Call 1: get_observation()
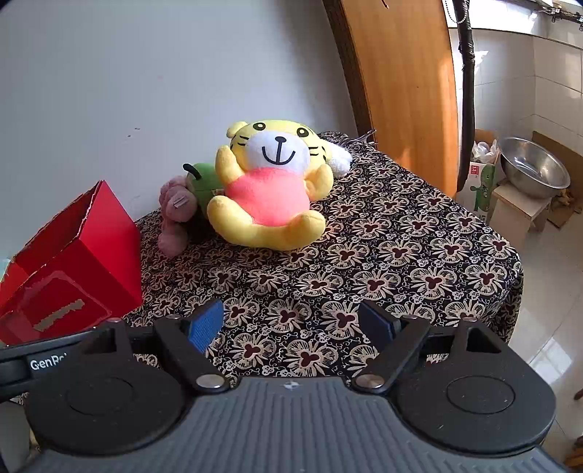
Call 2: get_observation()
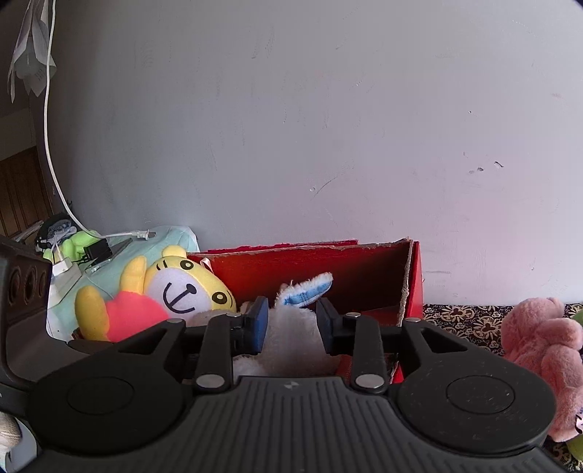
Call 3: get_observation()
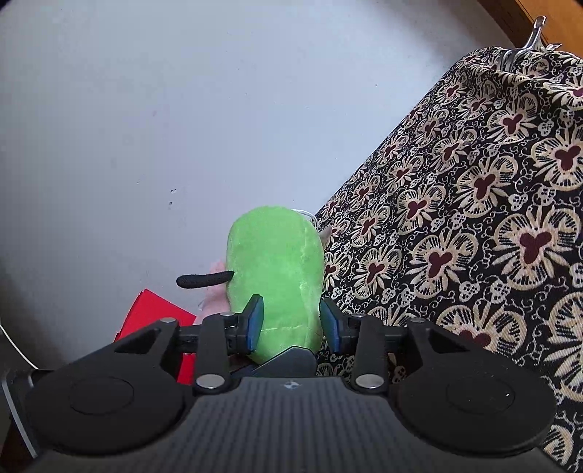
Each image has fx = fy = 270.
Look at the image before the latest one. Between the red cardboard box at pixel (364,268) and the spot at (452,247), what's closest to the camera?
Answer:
That's the red cardboard box at pixel (364,268).
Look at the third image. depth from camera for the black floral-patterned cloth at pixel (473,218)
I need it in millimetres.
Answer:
Somewhere near 116 mm.
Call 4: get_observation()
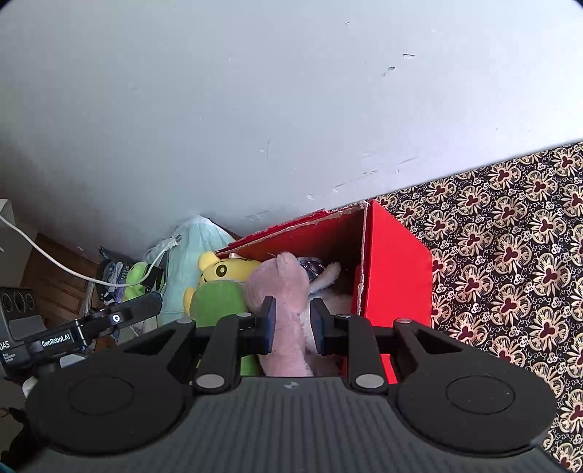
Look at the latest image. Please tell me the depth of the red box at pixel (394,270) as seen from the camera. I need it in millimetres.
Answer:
It's 223 mm away.
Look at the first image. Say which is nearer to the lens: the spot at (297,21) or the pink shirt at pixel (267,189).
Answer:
The pink shirt at pixel (267,189) is in front.
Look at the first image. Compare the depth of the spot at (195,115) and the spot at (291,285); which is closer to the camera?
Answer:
The spot at (291,285) is closest.
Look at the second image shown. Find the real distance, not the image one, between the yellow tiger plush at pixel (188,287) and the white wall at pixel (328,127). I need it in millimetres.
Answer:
~241 mm
